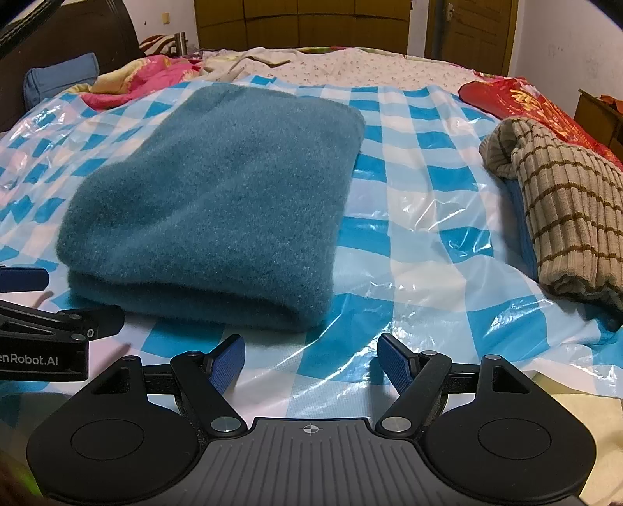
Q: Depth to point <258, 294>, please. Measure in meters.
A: 0.144m
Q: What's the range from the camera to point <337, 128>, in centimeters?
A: 22.9cm
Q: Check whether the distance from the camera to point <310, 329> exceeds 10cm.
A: yes
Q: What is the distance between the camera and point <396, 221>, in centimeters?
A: 25.4cm
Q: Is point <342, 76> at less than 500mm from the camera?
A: no
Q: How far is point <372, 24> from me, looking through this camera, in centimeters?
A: 148.9cm
